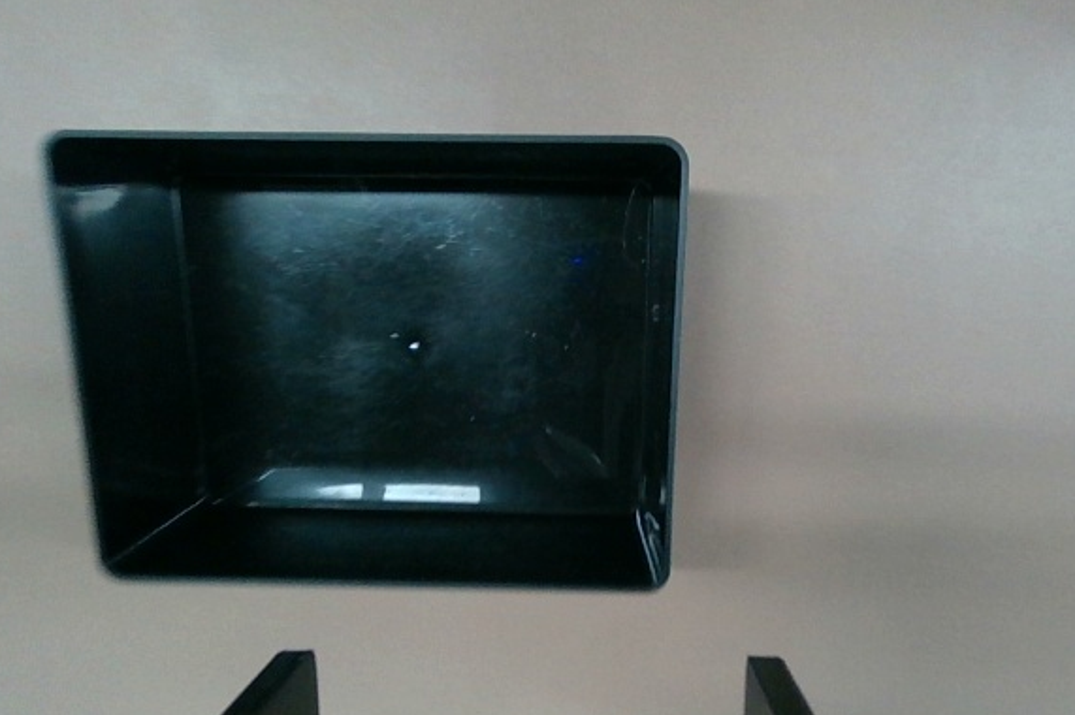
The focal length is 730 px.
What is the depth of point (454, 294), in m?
0.470
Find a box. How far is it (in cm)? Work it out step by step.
Location: (138, 367)
Edges: (361, 582), (366, 136)
Size in the image = sqrt((366 - 361)^2 + (582 - 136)^2) = 446 px
True size ≈ 24.1 cm
Depth = focal length * true size / size in the image = 730 * 24.1 / 446 = 39.4 cm
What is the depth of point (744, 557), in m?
0.507
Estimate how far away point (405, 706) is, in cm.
53.5
